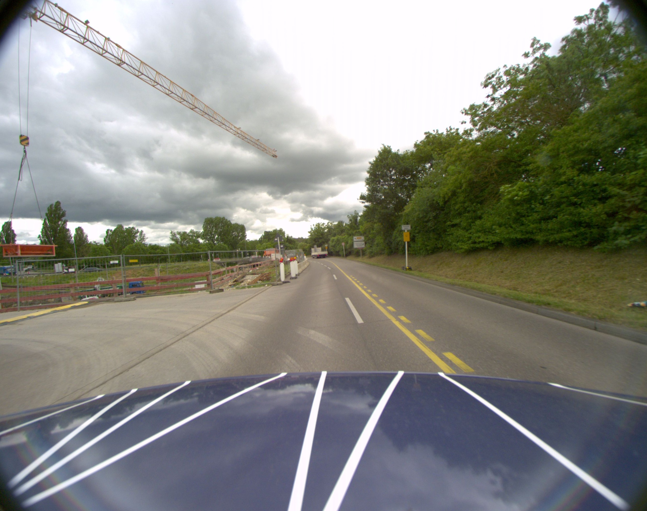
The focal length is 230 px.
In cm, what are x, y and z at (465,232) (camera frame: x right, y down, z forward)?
(713, -129, 1155)

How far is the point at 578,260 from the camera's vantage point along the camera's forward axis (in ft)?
21.6

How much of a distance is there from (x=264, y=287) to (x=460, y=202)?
36.9 ft

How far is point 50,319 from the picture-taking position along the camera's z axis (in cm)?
769

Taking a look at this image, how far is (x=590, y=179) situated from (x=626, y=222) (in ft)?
4.57

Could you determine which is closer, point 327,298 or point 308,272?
point 327,298

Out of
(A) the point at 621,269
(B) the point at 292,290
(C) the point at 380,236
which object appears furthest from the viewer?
(C) the point at 380,236

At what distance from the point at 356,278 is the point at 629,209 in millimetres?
10557

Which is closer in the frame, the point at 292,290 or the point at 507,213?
the point at 507,213

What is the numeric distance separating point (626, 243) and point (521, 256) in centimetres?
343

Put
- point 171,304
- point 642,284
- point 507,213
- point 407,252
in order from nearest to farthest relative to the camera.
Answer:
point 642,284 → point 507,213 → point 171,304 → point 407,252

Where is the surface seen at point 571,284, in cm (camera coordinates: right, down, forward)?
(657, 70, 606)

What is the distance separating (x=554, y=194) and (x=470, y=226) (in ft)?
14.7

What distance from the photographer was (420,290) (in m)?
8.78

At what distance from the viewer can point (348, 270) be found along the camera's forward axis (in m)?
20.5

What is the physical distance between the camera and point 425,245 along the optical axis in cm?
1556

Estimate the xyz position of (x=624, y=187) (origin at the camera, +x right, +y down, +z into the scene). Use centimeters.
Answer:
(714, -168, 541)

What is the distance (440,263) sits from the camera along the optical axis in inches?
530

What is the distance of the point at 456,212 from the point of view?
1204cm

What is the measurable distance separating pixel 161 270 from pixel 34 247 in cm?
5840

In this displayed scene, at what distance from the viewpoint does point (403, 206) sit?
2027cm

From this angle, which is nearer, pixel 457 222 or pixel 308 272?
pixel 457 222

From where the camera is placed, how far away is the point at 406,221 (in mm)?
18533
